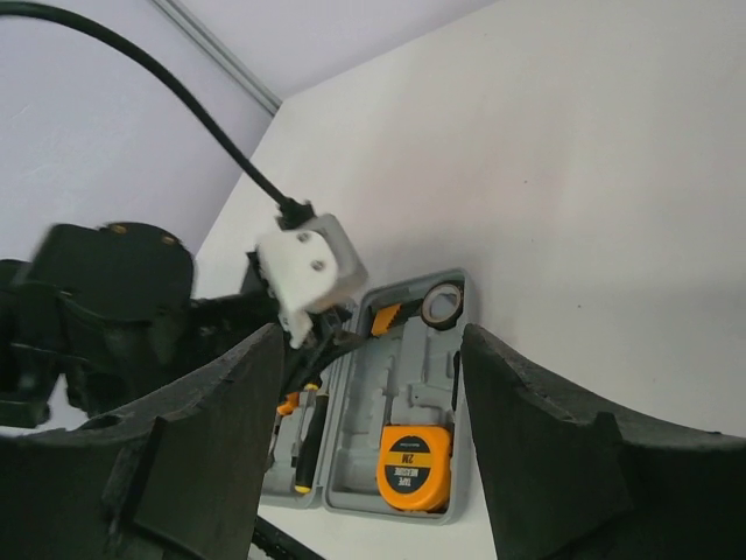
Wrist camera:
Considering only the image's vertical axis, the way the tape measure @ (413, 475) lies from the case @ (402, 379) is down.
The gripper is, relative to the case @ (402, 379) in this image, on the left.
